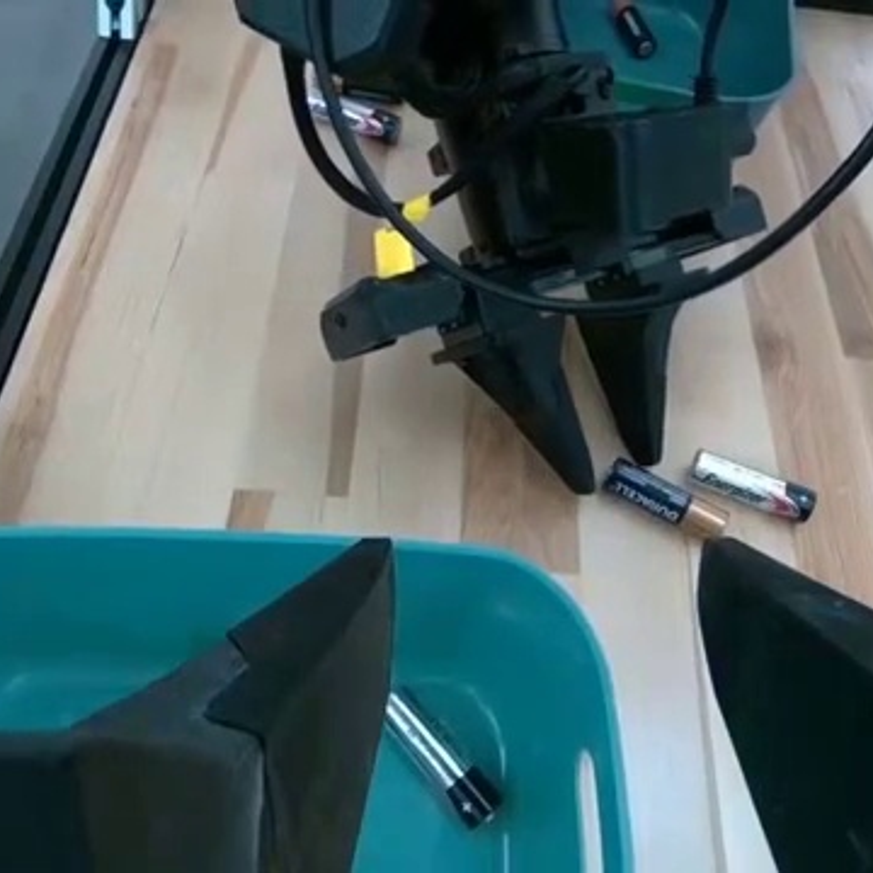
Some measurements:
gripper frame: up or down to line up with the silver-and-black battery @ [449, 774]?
In the gripper's own frame, the vertical direction toward the silver-and-black battery @ [449, 774] is down.

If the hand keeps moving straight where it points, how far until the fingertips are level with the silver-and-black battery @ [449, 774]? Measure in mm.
Projected onto the approach axis, the distance from the fingertips to the silver-and-black battery @ [449, 774] comes to 97 mm.

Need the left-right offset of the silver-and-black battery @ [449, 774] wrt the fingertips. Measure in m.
The arm's lateral step to align the jaws with the silver-and-black battery @ [449, 774] is 0.018 m left.

